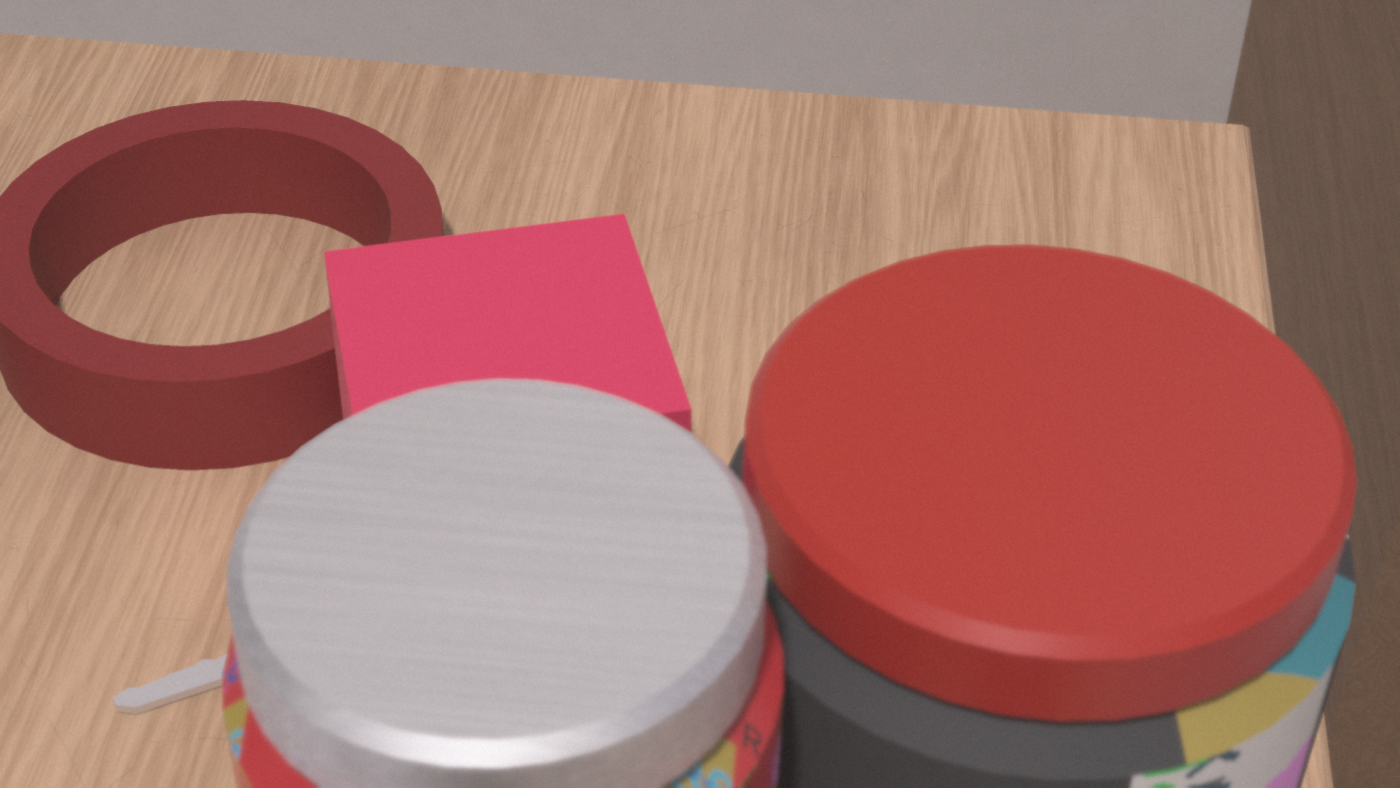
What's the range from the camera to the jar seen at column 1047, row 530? 11.2 inches.
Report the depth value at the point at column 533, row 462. 10.6 inches.
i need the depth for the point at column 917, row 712 11.2 inches.
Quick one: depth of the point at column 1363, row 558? 56.1 inches.
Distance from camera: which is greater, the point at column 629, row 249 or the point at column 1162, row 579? The point at column 629, row 249.
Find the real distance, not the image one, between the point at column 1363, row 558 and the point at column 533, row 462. 48.6 inches.
